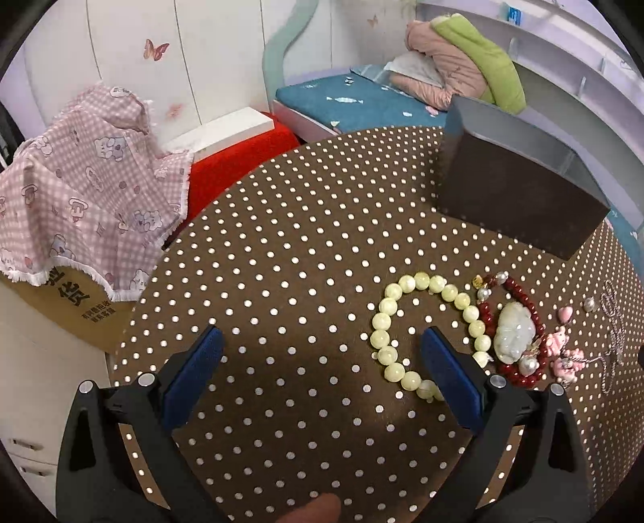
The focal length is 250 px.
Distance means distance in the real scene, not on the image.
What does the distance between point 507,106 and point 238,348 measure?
1.358 meters

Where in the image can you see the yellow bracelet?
[402, 322]

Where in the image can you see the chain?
[614,344]

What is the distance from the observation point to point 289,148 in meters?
1.045

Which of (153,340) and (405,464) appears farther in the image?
(153,340)

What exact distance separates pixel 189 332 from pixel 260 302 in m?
0.047

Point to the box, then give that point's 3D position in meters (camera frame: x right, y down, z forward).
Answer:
(519, 200), at (0.135, -0.040, 0.126)

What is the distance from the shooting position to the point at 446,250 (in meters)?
0.147

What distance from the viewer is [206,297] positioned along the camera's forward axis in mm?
136

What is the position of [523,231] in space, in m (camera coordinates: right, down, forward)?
(0.154, -0.021, 0.142)

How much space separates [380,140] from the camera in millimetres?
226

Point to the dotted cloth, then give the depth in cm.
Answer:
[302, 241], 15.7 cm

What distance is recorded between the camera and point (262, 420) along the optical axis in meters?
0.097

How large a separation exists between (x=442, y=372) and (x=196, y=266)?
15.2 cm

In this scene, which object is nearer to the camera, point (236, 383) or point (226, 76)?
point (236, 383)

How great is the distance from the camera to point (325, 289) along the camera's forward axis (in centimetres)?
13.7

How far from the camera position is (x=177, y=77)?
756 mm

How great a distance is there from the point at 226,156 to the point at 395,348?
1.006m

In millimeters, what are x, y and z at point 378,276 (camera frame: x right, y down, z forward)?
(33, 10, 140)

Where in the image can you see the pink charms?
(566, 371)

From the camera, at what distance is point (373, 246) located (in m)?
0.152

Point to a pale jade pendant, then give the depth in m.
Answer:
(514, 331), 0.101 m

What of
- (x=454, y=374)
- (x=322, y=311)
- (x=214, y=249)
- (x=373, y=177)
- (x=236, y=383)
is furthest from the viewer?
(x=373, y=177)
